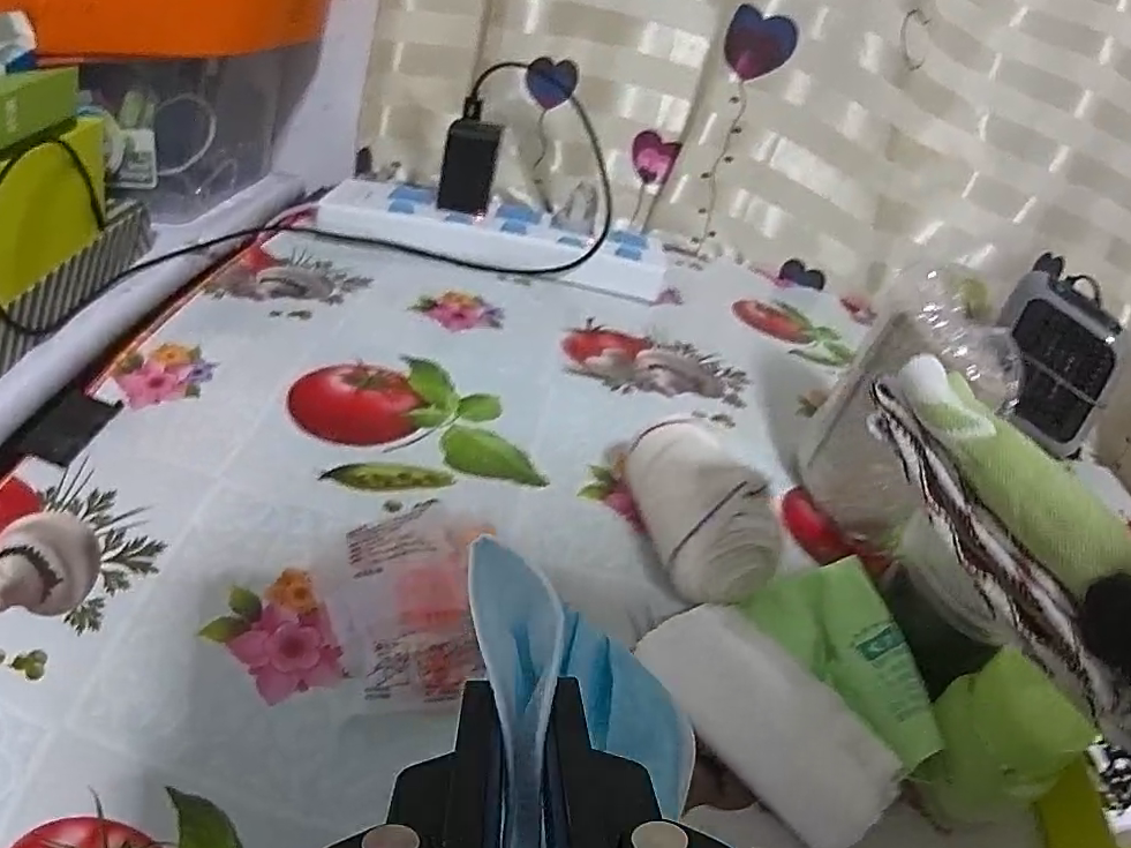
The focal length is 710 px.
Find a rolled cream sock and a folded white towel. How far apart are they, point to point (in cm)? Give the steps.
Rolled cream sock: at (706, 509), depth ~ 25.9 cm
Folded white towel: at (769, 728), depth ~ 21.7 cm
Difference across the image ~ 7.4 cm
Depth difference = 25.9 - 21.7 = 4.2 cm
Total distance = sqrt(difference across the image**2 + depth difference**2) = sqrt(7.4**2 + 4.2**2) = 8.5 cm
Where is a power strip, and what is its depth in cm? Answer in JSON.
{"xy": [492, 232], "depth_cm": 47.3}
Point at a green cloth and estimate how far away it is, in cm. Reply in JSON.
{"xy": [1034, 509], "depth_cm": 12.6}
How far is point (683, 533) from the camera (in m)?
0.262
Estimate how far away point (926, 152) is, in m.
0.482
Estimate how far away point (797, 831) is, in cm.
20.4
